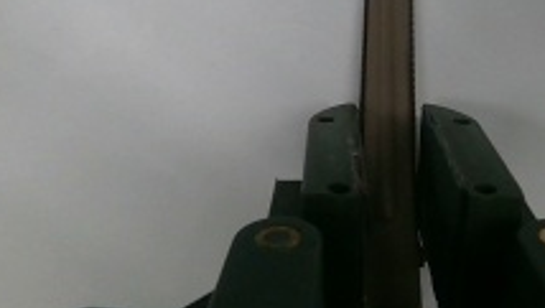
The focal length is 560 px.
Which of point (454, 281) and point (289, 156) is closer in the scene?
point (454, 281)

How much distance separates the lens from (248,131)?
0.374 feet

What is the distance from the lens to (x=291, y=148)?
0.114 meters

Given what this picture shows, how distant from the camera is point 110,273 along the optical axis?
4.89 inches

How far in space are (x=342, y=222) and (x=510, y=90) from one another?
55 millimetres

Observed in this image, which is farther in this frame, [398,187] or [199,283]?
[199,283]

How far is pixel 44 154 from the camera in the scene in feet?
0.394

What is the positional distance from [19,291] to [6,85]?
4.5 cm

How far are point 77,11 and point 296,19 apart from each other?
0.141 feet

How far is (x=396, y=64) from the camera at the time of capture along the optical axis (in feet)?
0.293

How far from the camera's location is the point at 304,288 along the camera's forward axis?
0.061 meters

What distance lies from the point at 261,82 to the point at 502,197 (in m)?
0.057

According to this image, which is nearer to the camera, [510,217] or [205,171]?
[510,217]

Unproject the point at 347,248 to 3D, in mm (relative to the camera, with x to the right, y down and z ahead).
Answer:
(10, 12, 73)

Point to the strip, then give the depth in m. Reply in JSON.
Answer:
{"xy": [390, 19], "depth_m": 0.094}

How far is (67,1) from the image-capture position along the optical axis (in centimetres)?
11.3

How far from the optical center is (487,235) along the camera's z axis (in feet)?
0.229

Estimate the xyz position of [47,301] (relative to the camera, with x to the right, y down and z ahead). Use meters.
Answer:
(-0.048, 0.032, 0.128)
